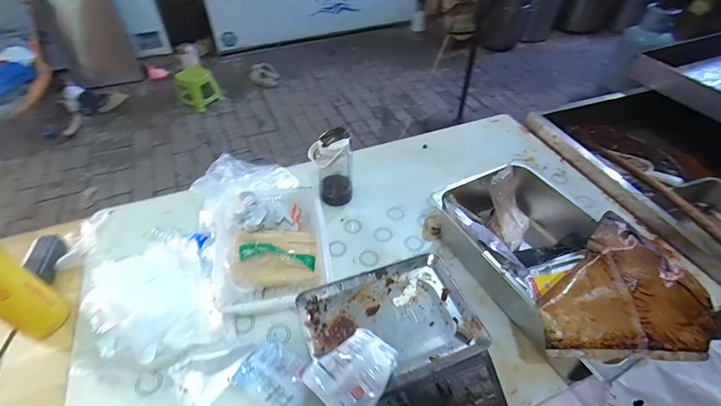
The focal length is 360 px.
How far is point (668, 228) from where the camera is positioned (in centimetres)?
100.1

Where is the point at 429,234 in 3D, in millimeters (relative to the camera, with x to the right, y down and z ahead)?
(196, 90, 1036)

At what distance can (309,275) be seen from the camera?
34.58 inches

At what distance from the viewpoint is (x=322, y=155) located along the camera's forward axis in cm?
101.7

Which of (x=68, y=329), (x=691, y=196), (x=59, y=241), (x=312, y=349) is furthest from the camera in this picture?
(x=691, y=196)

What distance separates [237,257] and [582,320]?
2.392 feet

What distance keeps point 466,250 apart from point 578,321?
1.190ft

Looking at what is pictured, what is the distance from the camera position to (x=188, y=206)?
1075 mm

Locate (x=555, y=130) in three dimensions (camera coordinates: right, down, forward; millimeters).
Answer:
(675, -250, 1256)

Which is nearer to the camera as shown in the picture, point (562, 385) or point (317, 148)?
point (562, 385)

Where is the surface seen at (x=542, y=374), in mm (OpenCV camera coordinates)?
(386, 364, 772)

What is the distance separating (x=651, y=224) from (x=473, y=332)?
27.65 inches

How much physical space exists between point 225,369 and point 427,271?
0.475 m

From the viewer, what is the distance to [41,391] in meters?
0.767

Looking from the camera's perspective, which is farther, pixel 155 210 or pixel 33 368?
pixel 155 210

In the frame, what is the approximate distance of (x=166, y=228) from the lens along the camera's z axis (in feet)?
3.316

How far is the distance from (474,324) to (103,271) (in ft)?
2.782

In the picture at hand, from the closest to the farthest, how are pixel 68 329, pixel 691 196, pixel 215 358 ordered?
1. pixel 215 358
2. pixel 68 329
3. pixel 691 196

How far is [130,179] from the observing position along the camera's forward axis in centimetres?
241.4

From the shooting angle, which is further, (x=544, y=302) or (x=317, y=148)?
(x=317, y=148)

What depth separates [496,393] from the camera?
695 mm

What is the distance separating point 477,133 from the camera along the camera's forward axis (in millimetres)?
1350

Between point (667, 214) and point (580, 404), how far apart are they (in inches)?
23.29
